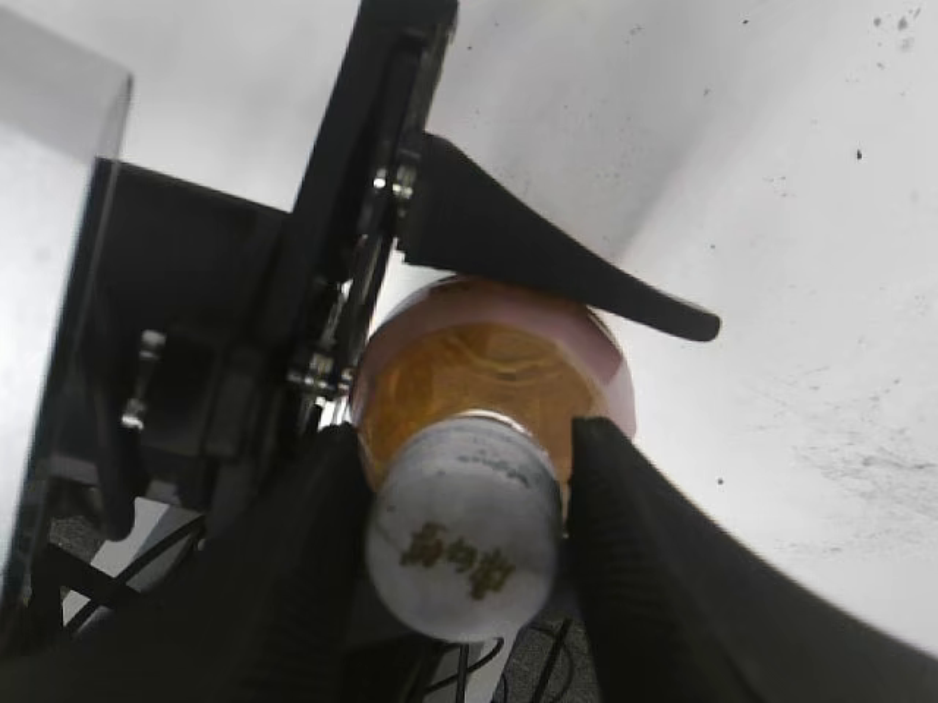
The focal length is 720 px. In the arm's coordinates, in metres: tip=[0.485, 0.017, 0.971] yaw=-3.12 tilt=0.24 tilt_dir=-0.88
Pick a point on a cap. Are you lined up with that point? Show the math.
Cap: pixel (465, 547)
Spot straight below the gripper: (465, 475)
Offset right in the image ≈ 0.003 m
Offset up in the image ≈ -0.002 m
Image right, in the arm's axes = (cos(yaw), sin(yaw)) = (cos(-3.12), sin(-3.12)) = (-1.000, -0.022)
Image up, in the arm's axes = (-sin(yaw), cos(yaw)) = (0.022, -1.000)
Move = offset right × image right + offset up × image up = 0.003 × (-1.000, -0.022) + (-0.002) × (0.022, -1.000) = (-0.003, 0.002) m
Target = tip + move = (0.485, 0.017) + (-0.003, 0.002) = (0.482, 0.019) m
Distance to move = √((-0.003)² + 0.002²) = 0.004 m
Lined up (within 0.02 m)? 0.004 < 0.02, so yes
